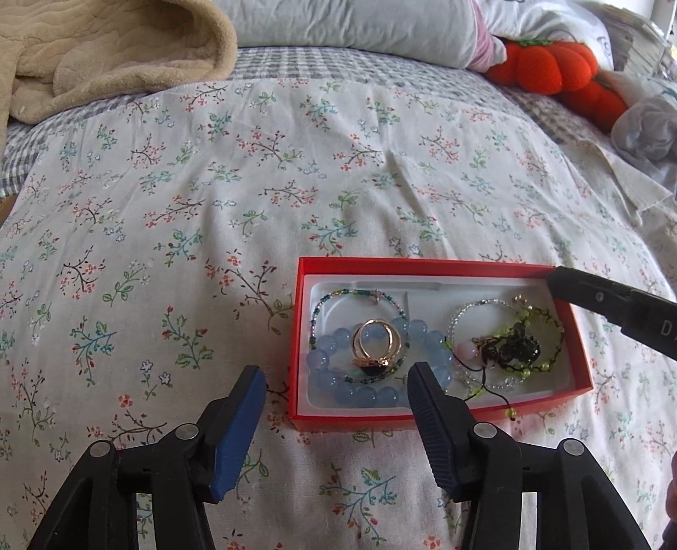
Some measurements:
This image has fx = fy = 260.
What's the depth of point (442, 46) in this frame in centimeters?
48.7 centimetres

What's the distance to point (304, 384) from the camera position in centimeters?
15.4 centimetres

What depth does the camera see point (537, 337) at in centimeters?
17.2 centimetres

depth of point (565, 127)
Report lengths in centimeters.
46.7 centimetres

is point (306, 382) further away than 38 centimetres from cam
nope

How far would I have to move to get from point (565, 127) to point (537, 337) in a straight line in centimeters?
58.6 centimetres

